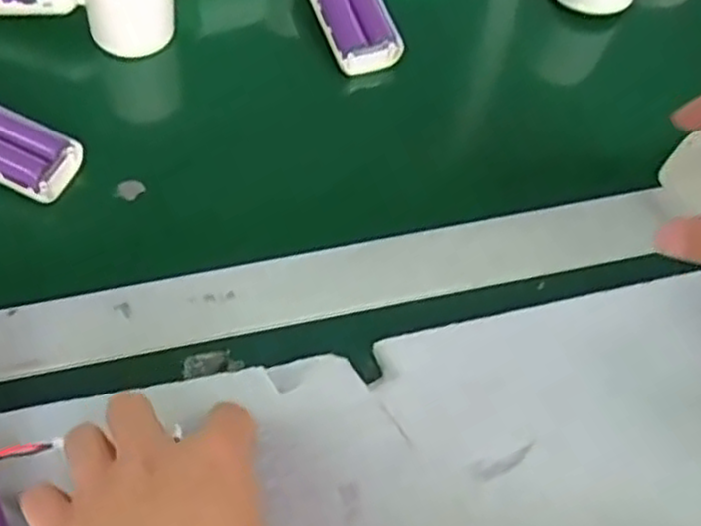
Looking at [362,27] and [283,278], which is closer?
[283,278]

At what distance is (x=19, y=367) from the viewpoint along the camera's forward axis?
349 mm

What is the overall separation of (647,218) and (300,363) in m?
0.210

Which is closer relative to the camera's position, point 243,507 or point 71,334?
point 243,507

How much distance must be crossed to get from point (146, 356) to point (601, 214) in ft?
0.829

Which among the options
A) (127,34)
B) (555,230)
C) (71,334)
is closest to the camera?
(71,334)

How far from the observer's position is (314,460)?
33.6 cm

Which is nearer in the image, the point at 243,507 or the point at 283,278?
the point at 243,507

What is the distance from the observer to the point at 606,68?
698 mm

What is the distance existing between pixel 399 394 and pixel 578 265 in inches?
4.96

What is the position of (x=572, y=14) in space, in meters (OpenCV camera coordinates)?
(0.146, -0.165, 0.562)

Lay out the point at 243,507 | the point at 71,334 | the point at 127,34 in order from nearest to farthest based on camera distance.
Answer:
the point at 243,507 < the point at 71,334 < the point at 127,34

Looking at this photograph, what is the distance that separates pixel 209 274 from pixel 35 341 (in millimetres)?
96

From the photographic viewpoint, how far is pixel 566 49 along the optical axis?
0.588m

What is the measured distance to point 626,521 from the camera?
34.3 centimetres

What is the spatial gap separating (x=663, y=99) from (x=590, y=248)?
0.317 metres

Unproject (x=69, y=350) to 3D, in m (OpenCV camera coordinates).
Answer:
(-0.141, 0.044, 0.359)

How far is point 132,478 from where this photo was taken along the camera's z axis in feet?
0.761

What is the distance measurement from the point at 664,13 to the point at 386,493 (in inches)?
19.75

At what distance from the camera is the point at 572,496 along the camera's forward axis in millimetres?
346

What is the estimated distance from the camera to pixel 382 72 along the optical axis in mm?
511

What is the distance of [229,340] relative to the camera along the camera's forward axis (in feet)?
1.238

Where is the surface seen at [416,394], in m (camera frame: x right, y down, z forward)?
(0.030, 0.064, 0.361)
